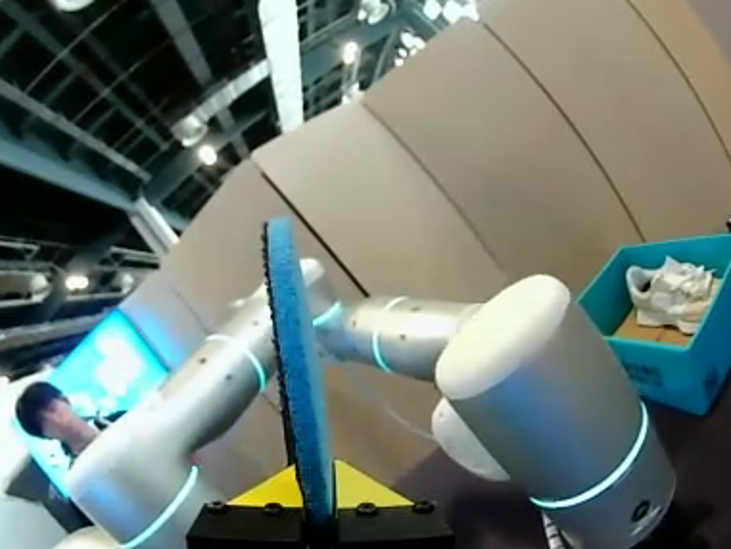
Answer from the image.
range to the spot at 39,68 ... 2862 mm.
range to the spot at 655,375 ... 528 mm.
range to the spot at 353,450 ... 1932 mm.
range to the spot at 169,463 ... 328 mm.
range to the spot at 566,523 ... 196 mm.
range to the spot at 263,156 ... 1672 mm.
